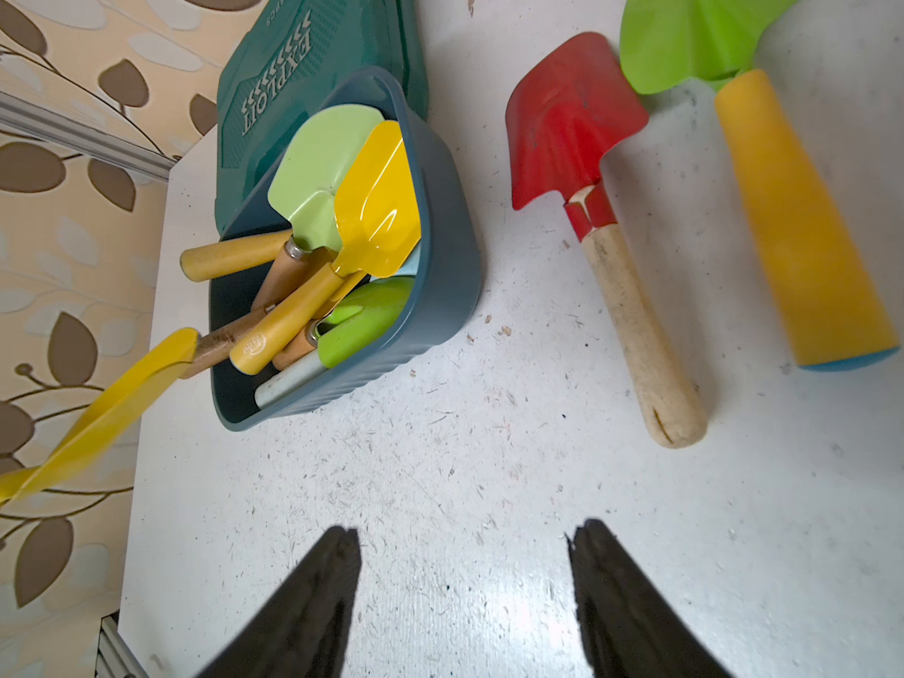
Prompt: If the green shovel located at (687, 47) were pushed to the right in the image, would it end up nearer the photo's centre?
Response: No

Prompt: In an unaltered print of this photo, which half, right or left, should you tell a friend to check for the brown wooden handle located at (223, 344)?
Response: Left

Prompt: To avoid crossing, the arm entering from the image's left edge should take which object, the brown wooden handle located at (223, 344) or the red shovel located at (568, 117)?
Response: The brown wooden handle

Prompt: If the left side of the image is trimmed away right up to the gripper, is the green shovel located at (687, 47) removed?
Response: No

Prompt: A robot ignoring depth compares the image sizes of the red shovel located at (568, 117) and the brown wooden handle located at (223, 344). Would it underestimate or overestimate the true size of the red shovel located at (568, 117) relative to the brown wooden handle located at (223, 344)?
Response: Overestimate

